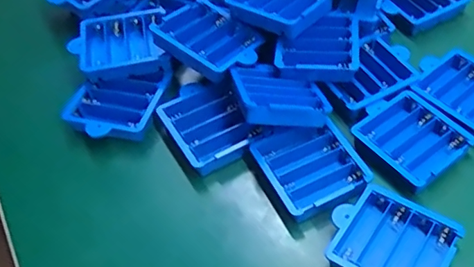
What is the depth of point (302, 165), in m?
0.354
